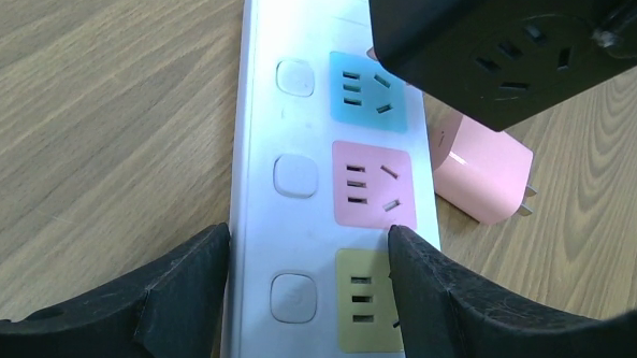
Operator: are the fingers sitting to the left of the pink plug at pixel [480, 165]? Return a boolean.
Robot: True
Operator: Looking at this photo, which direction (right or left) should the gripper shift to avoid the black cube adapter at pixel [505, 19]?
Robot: Left.
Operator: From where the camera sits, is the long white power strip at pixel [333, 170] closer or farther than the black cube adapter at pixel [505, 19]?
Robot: Farther.
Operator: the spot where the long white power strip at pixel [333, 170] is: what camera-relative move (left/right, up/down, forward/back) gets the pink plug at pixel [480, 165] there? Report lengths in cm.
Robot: 6.6 cm to the left, 0.4 cm down, 3.4 cm back.
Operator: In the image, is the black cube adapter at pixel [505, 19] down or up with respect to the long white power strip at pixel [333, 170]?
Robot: Up.
